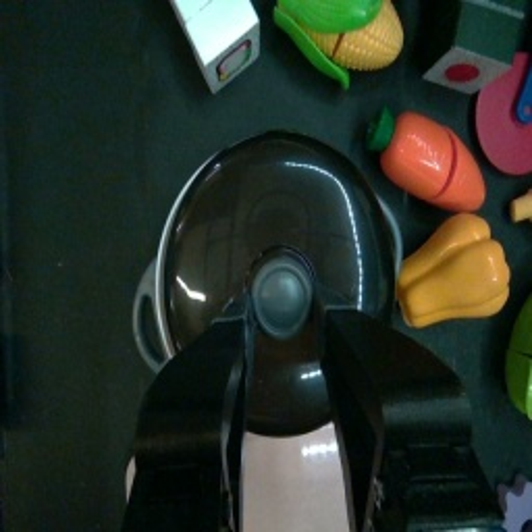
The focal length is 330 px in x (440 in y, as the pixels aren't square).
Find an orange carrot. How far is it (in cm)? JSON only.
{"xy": [433, 163], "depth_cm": 20.5}
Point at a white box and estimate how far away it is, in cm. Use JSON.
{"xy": [210, 38], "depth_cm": 19.7}
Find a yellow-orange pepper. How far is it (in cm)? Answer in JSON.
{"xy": [454, 267], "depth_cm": 19.3}
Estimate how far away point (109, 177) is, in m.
0.234
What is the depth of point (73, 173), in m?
0.233
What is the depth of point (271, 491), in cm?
24.3
